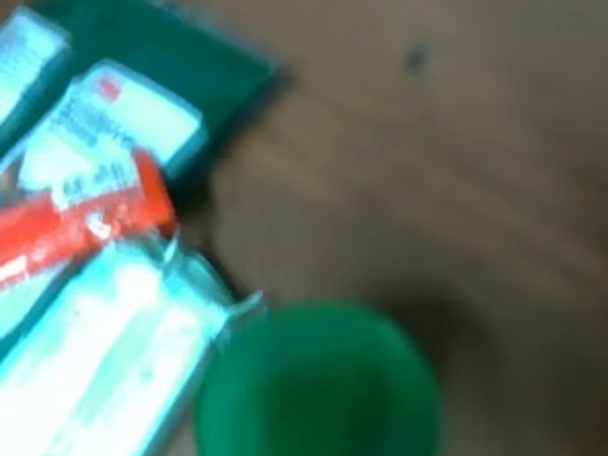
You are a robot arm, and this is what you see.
What's the camera's distance to point (81, 157) in centimeters? -> It's 27.2 centimetres away.
how far is it point (348, 387) to point (29, 159)
Answer in centimeters. -> That's roughly 17.5 centimetres.
What depth does the camera see point (29, 159) at in centimeters? -> It's roughly 27.8 centimetres from the lens.
Can you see whether point (218, 3) or point (348, 387) is farther from the camera? -> Point (218, 3) is the farther one.
